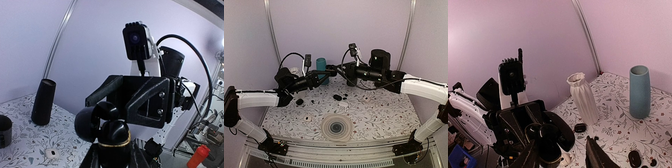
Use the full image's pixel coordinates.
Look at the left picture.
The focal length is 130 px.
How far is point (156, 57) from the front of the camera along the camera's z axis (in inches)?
7.23

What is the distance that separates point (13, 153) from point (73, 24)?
77.7 cm

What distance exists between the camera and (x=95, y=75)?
77.2cm

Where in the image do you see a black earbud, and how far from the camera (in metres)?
(107,110), 0.084 metres

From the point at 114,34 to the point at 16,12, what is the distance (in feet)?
1.79

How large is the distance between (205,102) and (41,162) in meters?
0.91

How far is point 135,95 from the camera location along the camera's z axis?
0.12 metres

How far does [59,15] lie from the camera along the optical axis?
26.74 inches

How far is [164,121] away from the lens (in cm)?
14.7

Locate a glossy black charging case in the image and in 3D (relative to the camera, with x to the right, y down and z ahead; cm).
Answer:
(113, 145), at (0.1, 3.7, 7.1)

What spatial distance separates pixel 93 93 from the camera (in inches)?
5.53

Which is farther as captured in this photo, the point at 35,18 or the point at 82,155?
the point at 35,18

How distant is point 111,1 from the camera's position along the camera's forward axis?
69.6cm

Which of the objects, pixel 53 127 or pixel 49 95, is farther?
pixel 53 127

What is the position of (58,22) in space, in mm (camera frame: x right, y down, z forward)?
(-347, -393, 713)

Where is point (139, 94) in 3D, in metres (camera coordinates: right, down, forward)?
(0.027, 0.010, 0.122)

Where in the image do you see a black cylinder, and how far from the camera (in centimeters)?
(43,102), 49.9 centimeters

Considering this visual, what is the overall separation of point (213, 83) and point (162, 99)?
2.519 feet

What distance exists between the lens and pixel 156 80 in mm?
146
